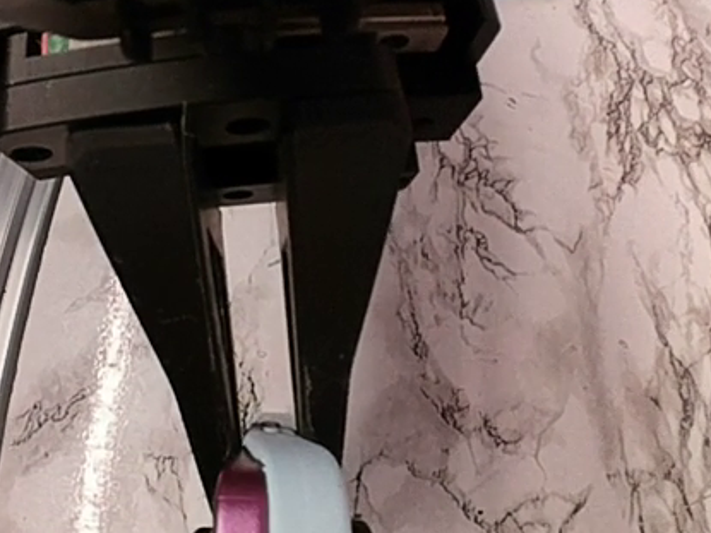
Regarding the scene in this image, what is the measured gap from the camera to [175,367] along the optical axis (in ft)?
0.330

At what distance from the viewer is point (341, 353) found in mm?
104

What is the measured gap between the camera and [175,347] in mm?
99

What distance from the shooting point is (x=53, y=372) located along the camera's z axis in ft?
0.753

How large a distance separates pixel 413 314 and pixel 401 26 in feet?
0.563

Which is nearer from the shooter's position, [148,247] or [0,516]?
[148,247]

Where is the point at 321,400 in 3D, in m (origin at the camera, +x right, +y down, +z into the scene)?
(-0.006, 0.024, 0.106)

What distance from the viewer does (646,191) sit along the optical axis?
302 mm

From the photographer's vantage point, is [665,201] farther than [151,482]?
Yes

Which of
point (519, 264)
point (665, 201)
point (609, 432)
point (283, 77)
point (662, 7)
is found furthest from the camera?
point (662, 7)

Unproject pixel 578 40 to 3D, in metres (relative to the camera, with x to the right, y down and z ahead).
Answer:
(0.148, -0.144, 0.349)

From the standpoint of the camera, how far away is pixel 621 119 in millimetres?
323

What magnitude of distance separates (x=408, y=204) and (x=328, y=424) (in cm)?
18.6

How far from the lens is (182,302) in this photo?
96 millimetres

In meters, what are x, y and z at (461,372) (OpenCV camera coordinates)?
(0.046, 0.045, 0.249)

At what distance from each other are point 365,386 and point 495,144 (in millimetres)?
146

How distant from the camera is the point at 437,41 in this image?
106 millimetres

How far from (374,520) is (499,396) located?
7.4cm

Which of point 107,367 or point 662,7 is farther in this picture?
point 662,7

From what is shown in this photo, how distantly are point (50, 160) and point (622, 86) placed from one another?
0.341 metres

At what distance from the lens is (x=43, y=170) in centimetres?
10.0

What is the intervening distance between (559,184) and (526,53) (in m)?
0.094

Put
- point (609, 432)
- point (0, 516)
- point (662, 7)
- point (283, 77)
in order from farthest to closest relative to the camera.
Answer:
1. point (662, 7)
2. point (609, 432)
3. point (0, 516)
4. point (283, 77)
